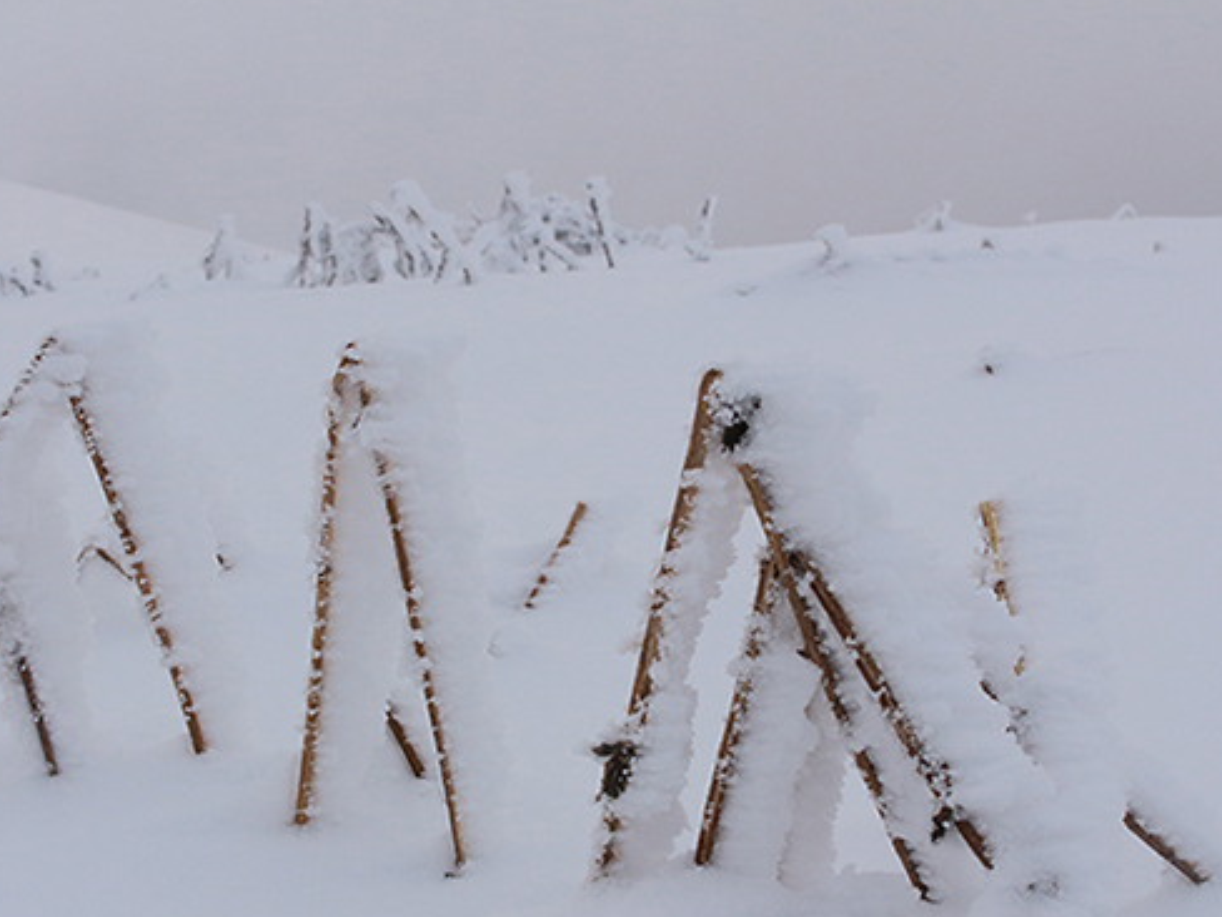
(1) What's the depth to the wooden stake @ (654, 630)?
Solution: 2.30 m
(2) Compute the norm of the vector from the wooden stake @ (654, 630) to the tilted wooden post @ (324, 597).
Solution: 0.84 m
